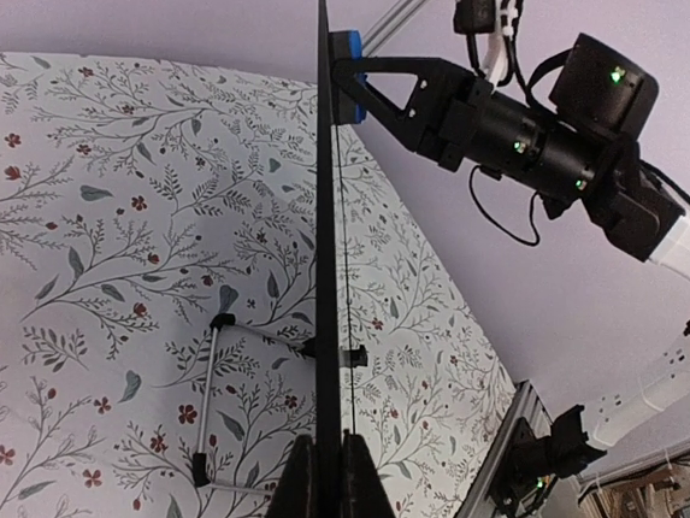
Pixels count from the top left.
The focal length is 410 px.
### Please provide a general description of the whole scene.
A table covered with a pale cloth bearing a floral and leaf pattern is viewed from above, with a dark vertical bar crossing the centre of the view. A black robotic arm at the upper right grips a small blue and black object, and parts of further robotic equipment appear at the lower right. A frame of thin white rods with black joints lies on the table.

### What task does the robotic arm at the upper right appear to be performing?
Gripping a small blue and black object

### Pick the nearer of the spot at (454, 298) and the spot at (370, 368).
the spot at (370, 368)

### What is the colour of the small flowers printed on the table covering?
Dark red

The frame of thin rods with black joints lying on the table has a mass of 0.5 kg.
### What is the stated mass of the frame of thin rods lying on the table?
0.5 kg

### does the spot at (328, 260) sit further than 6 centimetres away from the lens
yes

